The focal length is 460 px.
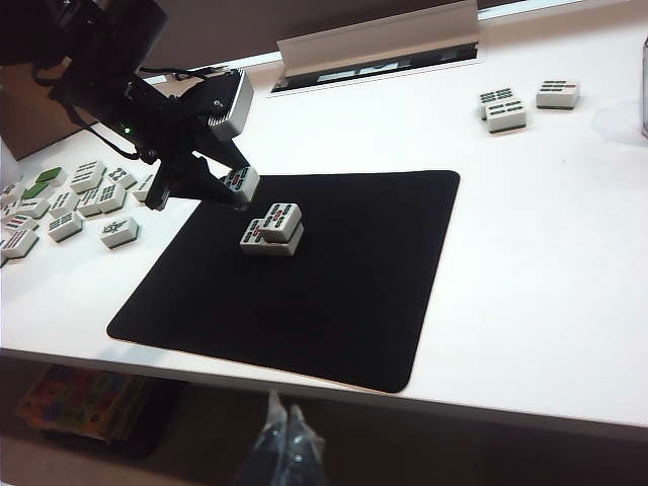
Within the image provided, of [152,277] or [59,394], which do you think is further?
[59,394]

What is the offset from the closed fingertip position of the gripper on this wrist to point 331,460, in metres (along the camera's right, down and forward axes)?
(0.014, 0.521, 1.084)

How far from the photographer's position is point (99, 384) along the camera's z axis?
1.31 m

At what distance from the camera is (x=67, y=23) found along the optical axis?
1.276ft

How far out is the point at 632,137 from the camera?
50.3 cm

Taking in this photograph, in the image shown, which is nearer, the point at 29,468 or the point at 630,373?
the point at 630,373

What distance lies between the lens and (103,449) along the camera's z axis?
1.40m

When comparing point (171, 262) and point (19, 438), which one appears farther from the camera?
point (19, 438)

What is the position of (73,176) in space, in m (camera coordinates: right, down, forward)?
(-0.489, -0.124, 0.883)

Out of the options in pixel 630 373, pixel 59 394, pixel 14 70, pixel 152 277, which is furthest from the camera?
pixel 59 394

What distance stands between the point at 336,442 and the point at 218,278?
83.2cm

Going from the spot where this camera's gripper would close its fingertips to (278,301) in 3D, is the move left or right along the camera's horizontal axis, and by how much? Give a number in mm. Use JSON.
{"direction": "left", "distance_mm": 45}

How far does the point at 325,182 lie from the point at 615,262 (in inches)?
13.58

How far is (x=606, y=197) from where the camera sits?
456 mm

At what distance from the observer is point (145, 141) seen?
1.471 ft

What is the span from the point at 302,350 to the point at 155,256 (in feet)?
0.95

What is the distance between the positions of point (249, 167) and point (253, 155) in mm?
213

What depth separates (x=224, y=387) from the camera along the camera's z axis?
0.47 meters

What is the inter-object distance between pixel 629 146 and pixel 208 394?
1301mm

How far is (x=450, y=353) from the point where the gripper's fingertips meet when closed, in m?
0.32

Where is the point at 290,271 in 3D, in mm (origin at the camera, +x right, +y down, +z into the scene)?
(-45, 34, 517)

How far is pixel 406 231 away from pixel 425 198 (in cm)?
5.4

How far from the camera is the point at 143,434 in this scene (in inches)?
51.88

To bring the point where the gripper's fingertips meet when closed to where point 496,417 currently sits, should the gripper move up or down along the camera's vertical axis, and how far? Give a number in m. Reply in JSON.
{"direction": "down", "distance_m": 0.098}

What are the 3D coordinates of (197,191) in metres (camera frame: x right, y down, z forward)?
(-0.140, -0.053, 0.489)

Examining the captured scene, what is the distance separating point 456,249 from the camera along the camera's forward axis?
0.47m

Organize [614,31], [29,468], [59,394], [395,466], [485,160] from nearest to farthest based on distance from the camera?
[485,160], [614,31], [395,466], [59,394], [29,468]
